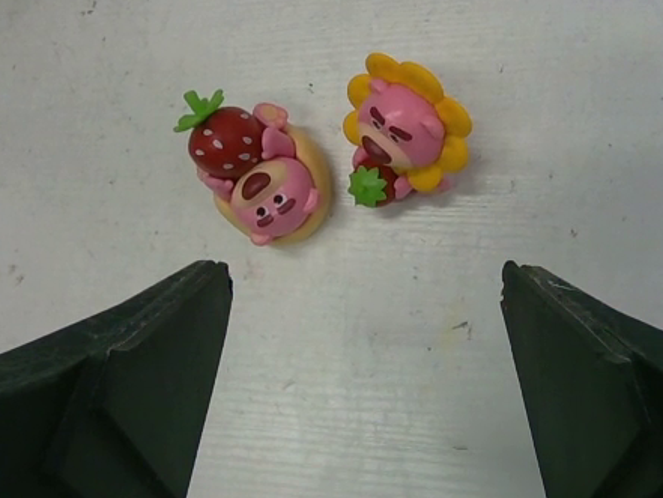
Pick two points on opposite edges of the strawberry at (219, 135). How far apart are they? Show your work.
Actual size ≈ 3.2 cm
Edges: (191, 113), (253, 163)
Apparent size = √((253 - 191)² + (163 - 113)²) = 80 px
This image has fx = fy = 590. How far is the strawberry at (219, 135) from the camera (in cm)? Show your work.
Depth = focal length · actual size / apparent size = 590 · 3.2 / 80 = 23.6 cm
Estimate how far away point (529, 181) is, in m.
0.256
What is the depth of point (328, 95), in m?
0.285
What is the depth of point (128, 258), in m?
0.295
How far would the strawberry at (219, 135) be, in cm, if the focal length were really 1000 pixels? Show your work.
Depth = focal length · actual size / apparent size = 1000 · 3.2 / 80 = 40.0 cm
